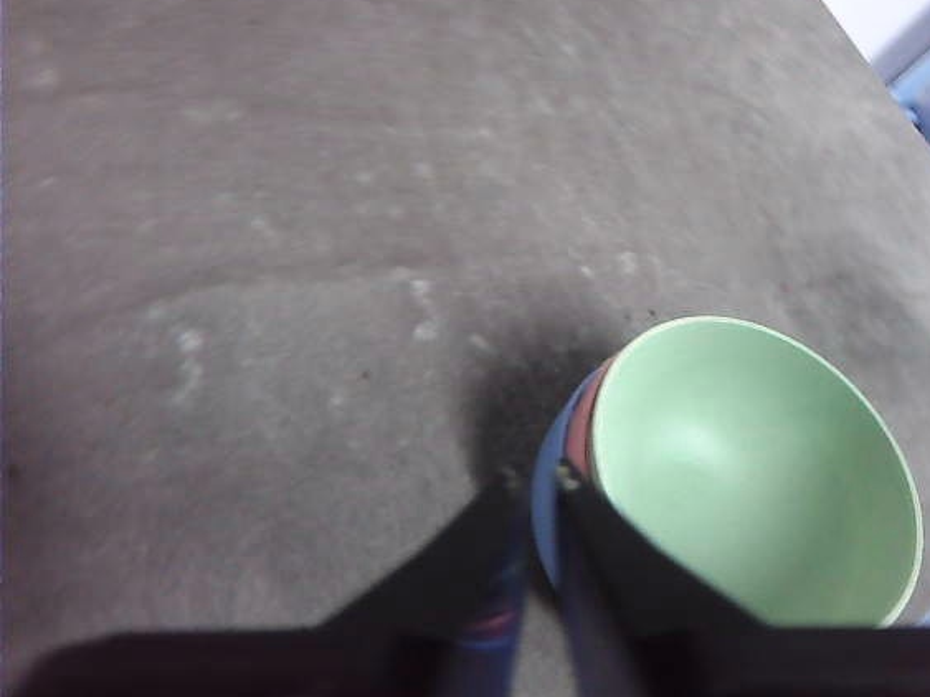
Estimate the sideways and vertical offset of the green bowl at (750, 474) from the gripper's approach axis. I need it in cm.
right 11.0 cm; down 13.7 cm
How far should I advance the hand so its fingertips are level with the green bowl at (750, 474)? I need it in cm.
23.0 cm
